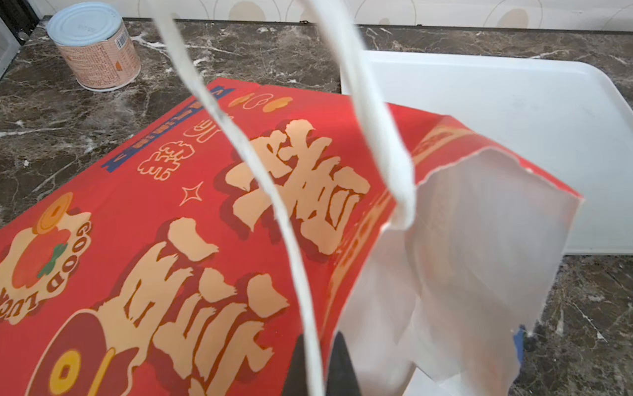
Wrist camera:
<question>How much distance separates the camera from pixel (573, 120)?</question>
<answer>417 millimetres</answer>
<question>So how far is pixel (573, 120) from pixel (258, 35)?</question>
<answer>434 millimetres</answer>
<question>Say the depth of pixel (185, 48).</question>
<answer>435 millimetres</answer>
<question>Between pixel (141, 97) and pixel (319, 42), which is nearer the lens?</question>
<answer>pixel (141, 97)</answer>
<question>What's the straight distance from pixel (185, 48) over to pixel (155, 61)?</question>
<answer>42 millimetres</answer>
<question>Is it the case that pixel (559, 165) is closer to the camera than pixel (258, 35)?</question>
<answer>yep</answer>
<question>distance camera pixel (155, 61)</question>
<answer>421 millimetres</answer>
